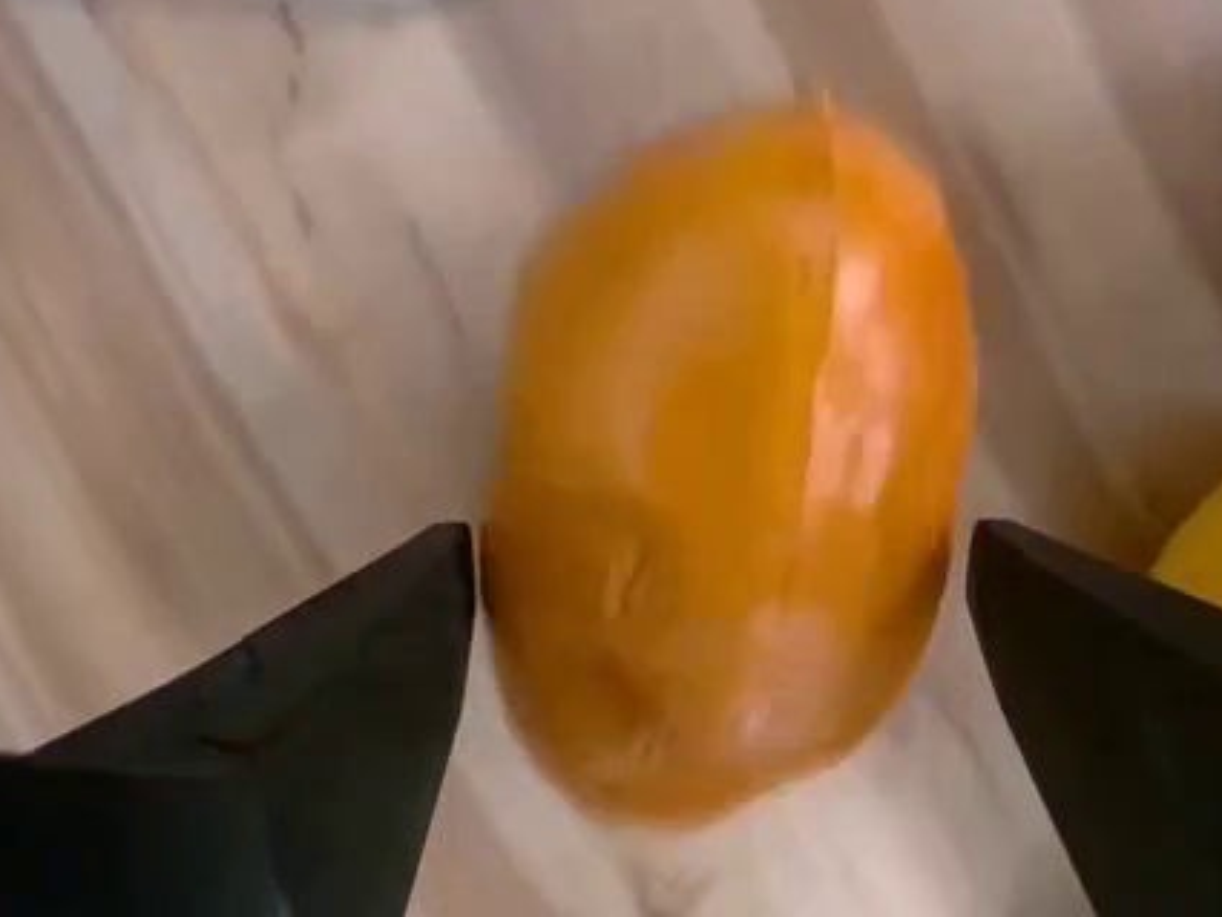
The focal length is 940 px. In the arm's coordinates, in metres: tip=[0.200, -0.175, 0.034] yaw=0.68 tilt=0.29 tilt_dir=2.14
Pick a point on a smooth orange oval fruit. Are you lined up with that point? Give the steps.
Smooth orange oval fruit: at (726, 458)
Spot straight below the gripper: (738, 564)
Offset right in the picture ≈ -0.004 m
Offset up in the picture ≈ 0.015 m
Picture right, in the arm's axes = (cos(yaw), sin(yaw)) = (cos(0.68), sin(0.68)) = (0.778, 0.629)
Picture up, in the arm's axes = (-sin(yaw), cos(yaw)) = (-0.629, 0.778)
Move = offset right × picture right + offset up × picture up = -0.004 × (0.778, 0.629) + 0.015 × (-0.629, 0.778) = (-0.013, 0.009) m
Goal = tip + move = (0.200, -0.175) + (-0.013, 0.009) = (0.187, -0.166) m
Length of the move = √((-0.013)² + 0.009²) = 0.016 m
Lined up (within 0.02 m)? 0.016 < 0.02, so yes
